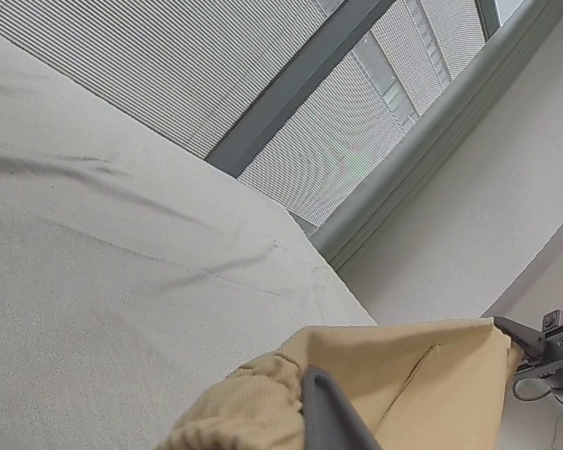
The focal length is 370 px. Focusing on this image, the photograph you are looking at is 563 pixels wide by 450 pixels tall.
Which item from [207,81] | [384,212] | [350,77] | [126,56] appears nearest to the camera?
[126,56]

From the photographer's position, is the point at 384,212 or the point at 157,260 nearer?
the point at 157,260

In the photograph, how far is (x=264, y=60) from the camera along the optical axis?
1345mm

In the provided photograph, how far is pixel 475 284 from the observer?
1850 mm

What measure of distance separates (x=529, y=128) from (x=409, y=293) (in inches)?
46.54

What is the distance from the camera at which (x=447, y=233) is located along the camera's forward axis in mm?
1974

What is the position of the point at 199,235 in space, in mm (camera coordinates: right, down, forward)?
(-173, 24, 770)

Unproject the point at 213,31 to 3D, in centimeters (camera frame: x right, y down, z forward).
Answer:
(-23.9, -67.1, 116.1)

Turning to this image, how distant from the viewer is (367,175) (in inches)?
76.22

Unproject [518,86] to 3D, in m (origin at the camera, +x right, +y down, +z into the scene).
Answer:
(1.449, -0.807, 1.889)

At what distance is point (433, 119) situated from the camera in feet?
5.909

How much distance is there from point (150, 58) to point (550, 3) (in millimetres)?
2274

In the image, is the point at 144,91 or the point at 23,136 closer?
the point at 23,136

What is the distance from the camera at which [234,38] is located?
1.220 meters

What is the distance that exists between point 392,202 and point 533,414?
1.689 meters

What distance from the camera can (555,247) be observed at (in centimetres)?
192.3

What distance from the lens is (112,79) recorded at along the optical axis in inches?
42.31

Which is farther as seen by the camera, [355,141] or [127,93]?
[355,141]

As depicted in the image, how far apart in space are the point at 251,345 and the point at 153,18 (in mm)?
1020

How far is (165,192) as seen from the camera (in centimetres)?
81.2

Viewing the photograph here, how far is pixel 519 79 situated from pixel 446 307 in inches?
56.59

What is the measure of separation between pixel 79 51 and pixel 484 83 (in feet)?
6.430

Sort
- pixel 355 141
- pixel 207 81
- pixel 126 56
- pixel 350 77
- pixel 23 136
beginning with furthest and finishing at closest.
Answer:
1. pixel 355 141
2. pixel 350 77
3. pixel 207 81
4. pixel 126 56
5. pixel 23 136
